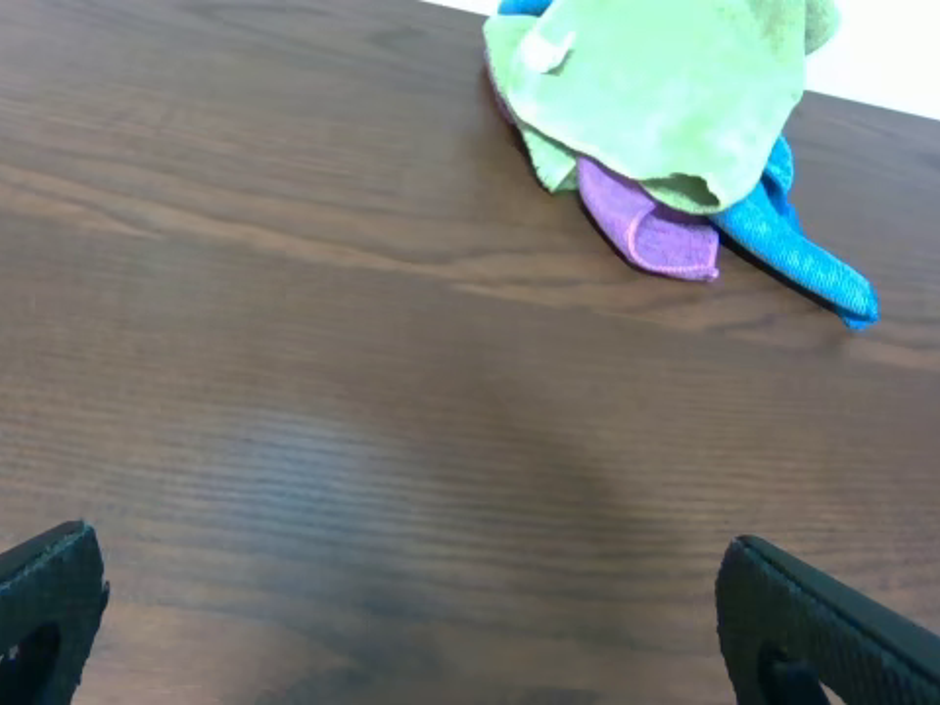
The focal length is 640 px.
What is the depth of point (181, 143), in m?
0.349
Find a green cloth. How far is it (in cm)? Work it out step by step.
Pixel: (666, 96)
Opposite edges: (508, 106), (794, 106)
Size in pixels = 794 - 508 = 286 px
Physical size ~ 17.1 cm
Depth = focal length * physical size / size in pixels = 640 * 17.1 / 286 = 38.3 cm
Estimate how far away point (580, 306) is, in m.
0.328
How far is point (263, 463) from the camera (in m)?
0.238
